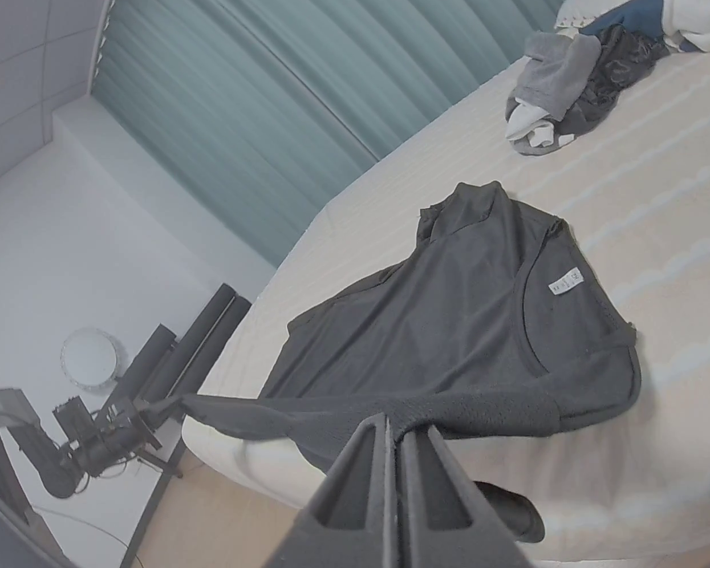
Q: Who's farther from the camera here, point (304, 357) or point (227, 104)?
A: Point (227, 104)
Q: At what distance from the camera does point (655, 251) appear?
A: Roughly 17.0 centimetres
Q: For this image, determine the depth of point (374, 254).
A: Roughly 63.6 centimetres
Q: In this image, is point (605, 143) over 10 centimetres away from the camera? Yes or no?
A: Yes
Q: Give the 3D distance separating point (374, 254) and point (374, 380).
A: Roughly 34.0 centimetres
